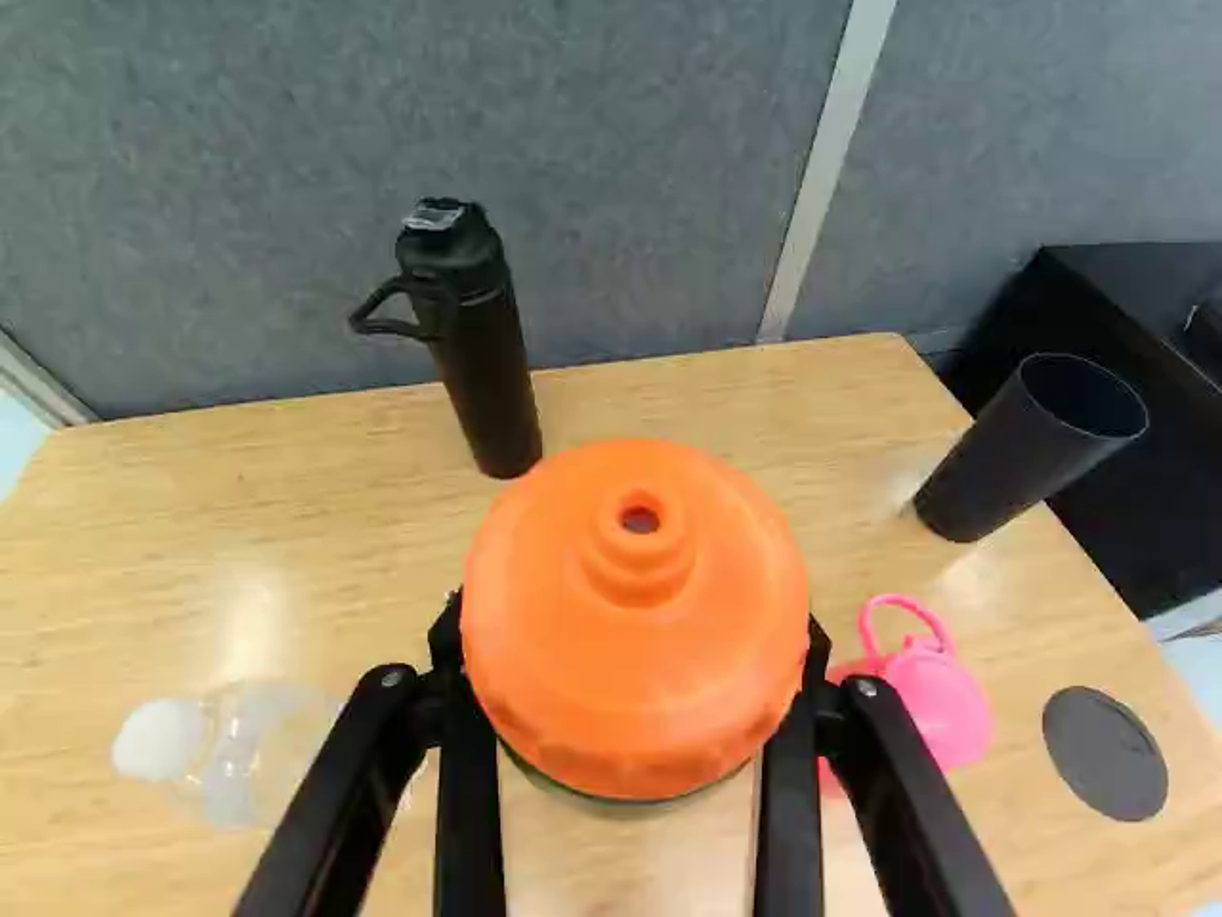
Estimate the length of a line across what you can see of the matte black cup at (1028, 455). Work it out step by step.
Actual size: about 8.6 cm
Edge pixels: (991, 400), (1053, 492)
Apparent size = sqrt((1053 - 991)^2 + (492 - 400)^2) = 111 px
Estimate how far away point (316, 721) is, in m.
0.219
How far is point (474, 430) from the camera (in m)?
0.421
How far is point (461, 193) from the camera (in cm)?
42.7
